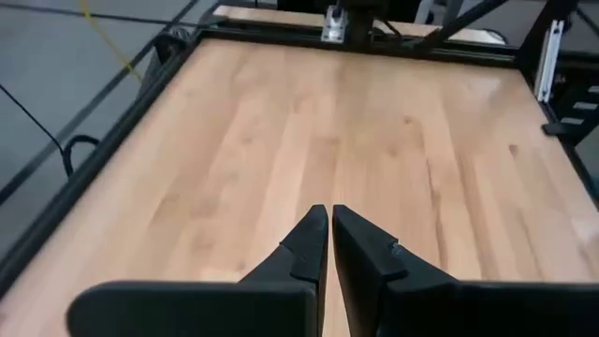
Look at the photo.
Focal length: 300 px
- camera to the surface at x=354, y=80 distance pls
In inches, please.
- About 24.9 inches
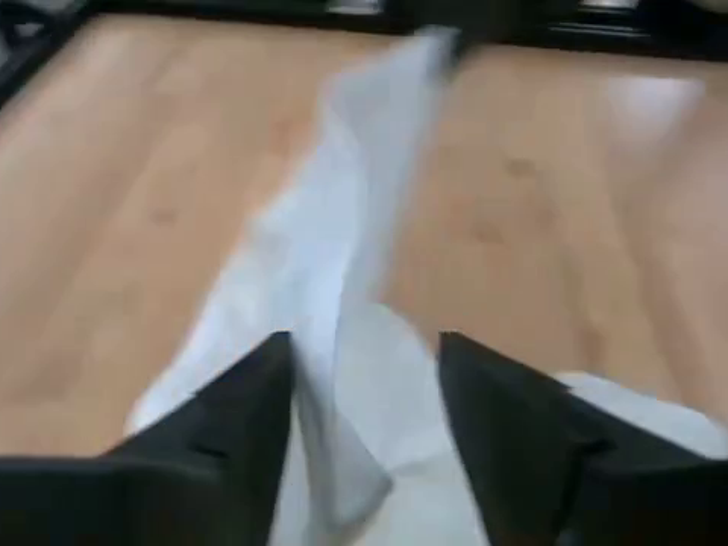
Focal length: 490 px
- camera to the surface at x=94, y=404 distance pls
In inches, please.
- About 10.4 inches
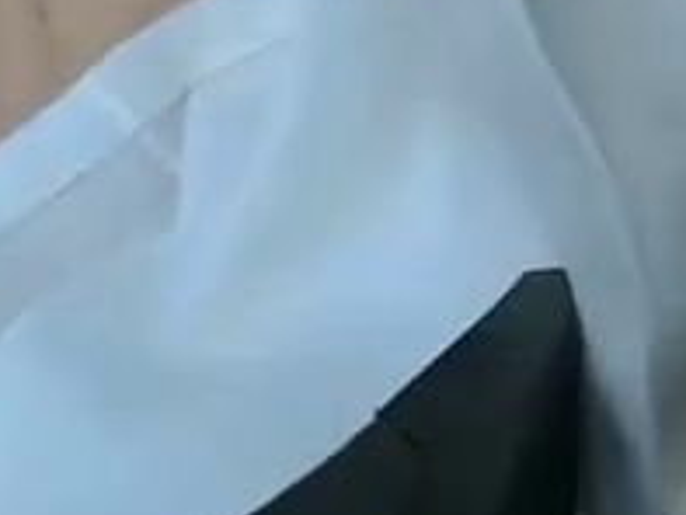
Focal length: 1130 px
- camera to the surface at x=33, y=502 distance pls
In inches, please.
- About 7.8 inches
